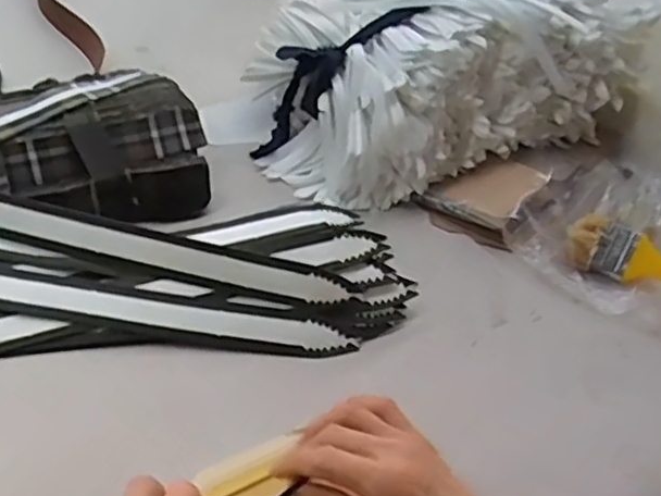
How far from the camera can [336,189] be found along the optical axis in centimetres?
72.0

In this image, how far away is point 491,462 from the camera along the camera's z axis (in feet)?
1.76

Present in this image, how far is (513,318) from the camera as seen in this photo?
62.8 cm

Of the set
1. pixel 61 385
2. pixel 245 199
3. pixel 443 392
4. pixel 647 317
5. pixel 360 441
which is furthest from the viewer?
pixel 245 199

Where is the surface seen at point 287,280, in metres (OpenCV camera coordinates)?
(-0.034, 0.025, 0.570)

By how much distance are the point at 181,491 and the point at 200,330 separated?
0.610 feet

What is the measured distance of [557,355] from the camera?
0.60 metres

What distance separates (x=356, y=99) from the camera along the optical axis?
708 mm

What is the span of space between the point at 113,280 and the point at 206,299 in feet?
0.24

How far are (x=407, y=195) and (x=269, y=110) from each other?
18.8 centimetres

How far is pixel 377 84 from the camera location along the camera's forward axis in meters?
0.70

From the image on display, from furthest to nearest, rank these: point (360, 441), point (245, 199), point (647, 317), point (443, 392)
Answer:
point (245, 199)
point (647, 317)
point (443, 392)
point (360, 441)

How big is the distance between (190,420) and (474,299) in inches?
10.43

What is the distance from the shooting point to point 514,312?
2.079ft

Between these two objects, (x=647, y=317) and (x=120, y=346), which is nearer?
(x=120, y=346)

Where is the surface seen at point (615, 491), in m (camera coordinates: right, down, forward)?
(0.203, 0.173, 0.527)

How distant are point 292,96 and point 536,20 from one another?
0.846ft

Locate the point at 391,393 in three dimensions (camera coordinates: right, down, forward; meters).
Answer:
(0.048, 0.114, 0.574)

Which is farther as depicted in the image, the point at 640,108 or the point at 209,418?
the point at 640,108

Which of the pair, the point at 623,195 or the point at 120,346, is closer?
the point at 120,346

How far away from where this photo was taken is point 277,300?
1.872ft

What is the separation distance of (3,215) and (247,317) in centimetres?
21.1

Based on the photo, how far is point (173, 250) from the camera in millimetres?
564
